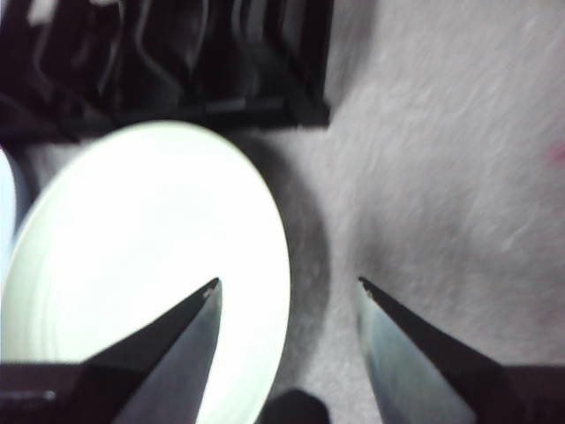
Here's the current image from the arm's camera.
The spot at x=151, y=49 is 7 centimeters above the table.
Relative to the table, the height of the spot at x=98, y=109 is 4 centimeters.
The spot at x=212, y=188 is 0 centimeters above the table.
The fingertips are 7 centimeters off the table.
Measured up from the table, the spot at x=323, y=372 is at 0 centimeters.
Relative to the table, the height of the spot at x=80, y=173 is 2 centimeters.
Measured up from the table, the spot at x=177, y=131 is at 3 centimeters.
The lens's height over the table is 19 centimeters.
